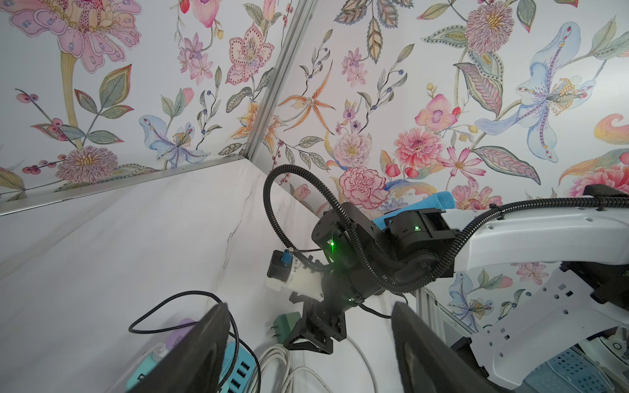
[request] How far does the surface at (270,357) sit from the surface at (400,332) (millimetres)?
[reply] 324 millimetres
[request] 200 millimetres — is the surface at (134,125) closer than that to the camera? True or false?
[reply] false
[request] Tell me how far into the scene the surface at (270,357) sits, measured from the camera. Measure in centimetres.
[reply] 33.6 centimetres
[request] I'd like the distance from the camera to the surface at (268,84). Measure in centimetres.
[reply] 73.5 centimetres
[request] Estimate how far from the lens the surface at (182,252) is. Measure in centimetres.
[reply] 41.2 centimetres
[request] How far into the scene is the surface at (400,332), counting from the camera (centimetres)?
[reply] 8.7 centimetres
